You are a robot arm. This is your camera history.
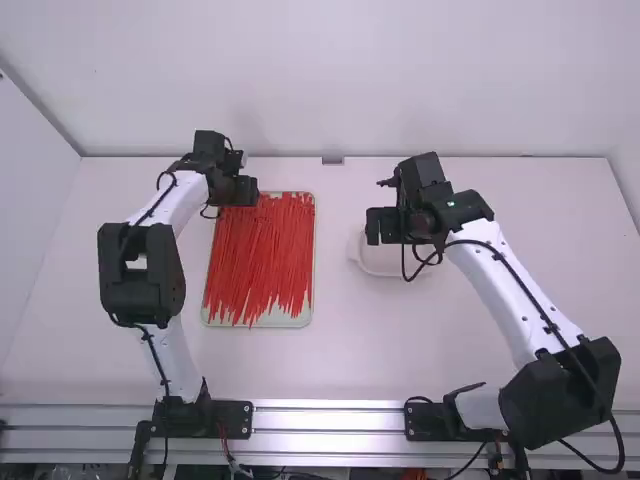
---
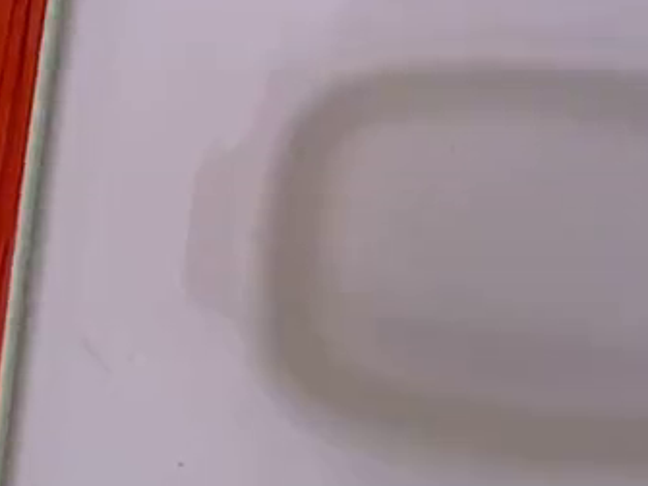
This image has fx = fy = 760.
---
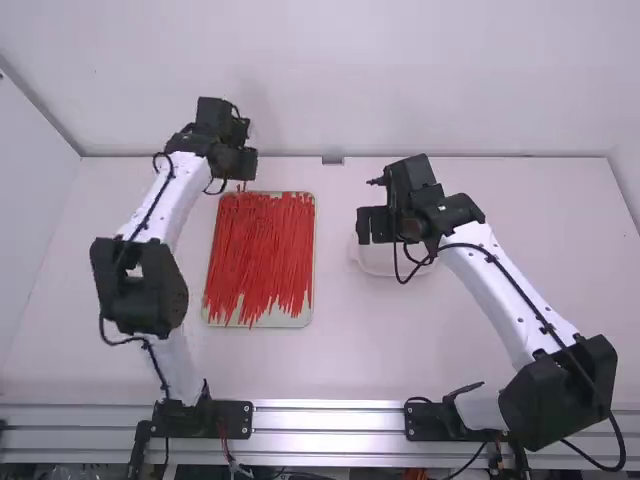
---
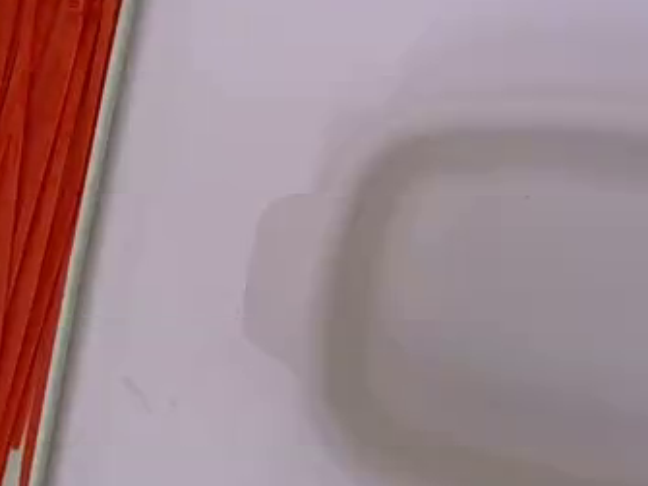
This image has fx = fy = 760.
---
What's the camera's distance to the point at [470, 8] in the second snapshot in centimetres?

approx. 30.2 cm

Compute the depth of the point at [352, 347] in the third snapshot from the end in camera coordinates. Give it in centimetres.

approx. 30.1 cm

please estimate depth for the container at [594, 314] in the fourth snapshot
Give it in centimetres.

approx. 28.9 cm

